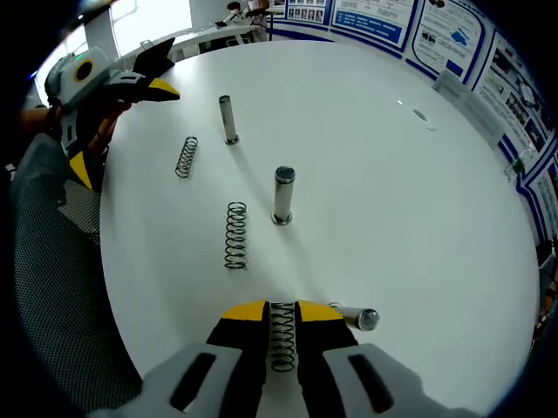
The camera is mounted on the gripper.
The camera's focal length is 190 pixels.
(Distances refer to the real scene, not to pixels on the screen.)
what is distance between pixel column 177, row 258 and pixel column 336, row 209 14.6 cm
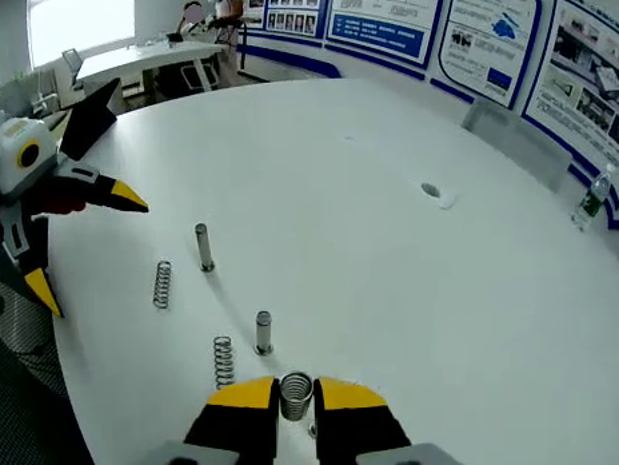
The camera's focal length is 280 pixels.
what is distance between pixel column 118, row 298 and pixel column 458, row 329 38.0 cm
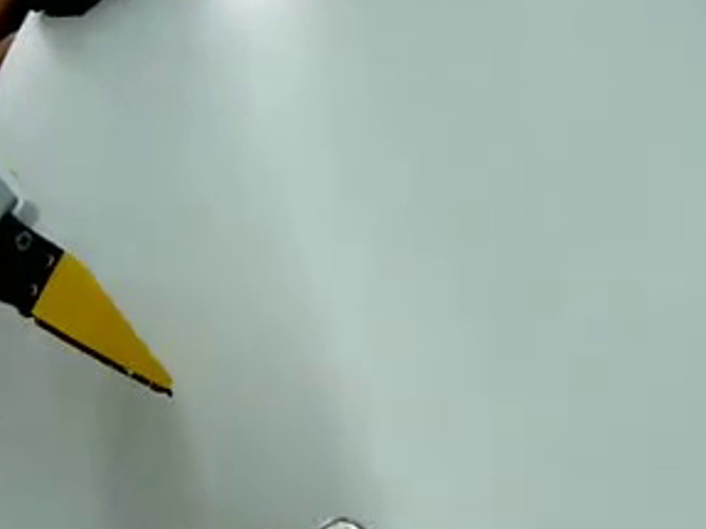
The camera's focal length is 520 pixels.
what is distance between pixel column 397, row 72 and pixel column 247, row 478 23.9 cm
